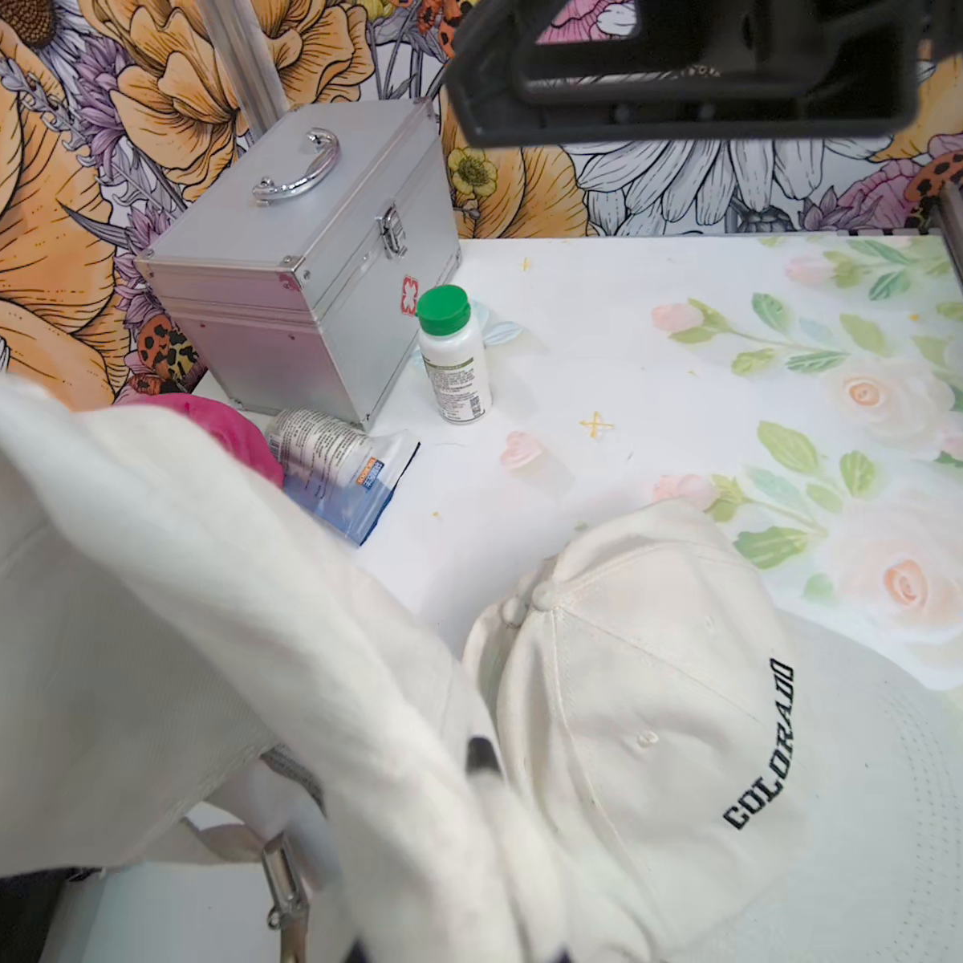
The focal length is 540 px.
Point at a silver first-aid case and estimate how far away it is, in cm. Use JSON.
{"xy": [295, 266], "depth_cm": 37.1}
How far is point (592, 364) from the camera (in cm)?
49.0
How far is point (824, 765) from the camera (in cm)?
28.4
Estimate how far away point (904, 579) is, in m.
0.338
